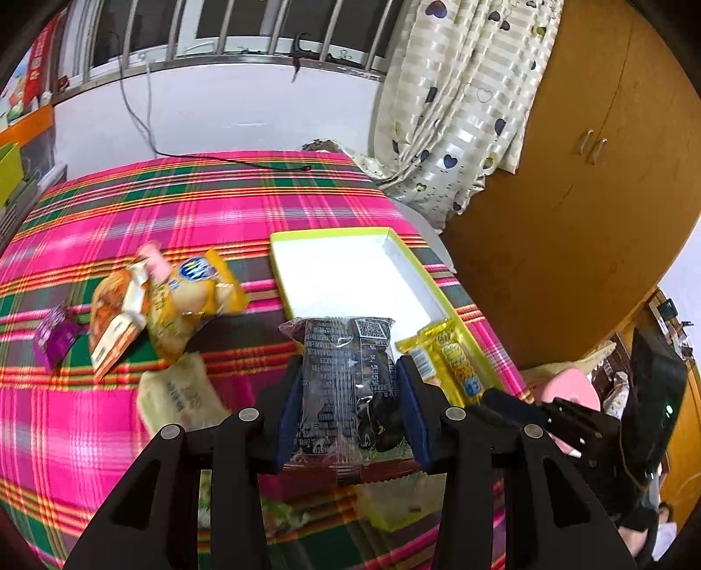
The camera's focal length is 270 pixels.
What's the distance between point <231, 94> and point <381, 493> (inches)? Somewhere around 32.4 inches.
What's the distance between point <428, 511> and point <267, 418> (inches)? Somewhere around 5.2 inches.
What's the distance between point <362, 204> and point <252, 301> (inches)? Somewhere around 10.5 inches.
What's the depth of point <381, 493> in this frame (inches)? It's 5.0 inches away.
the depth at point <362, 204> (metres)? Somewhere near 0.431 metres.
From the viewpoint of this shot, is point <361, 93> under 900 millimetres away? yes
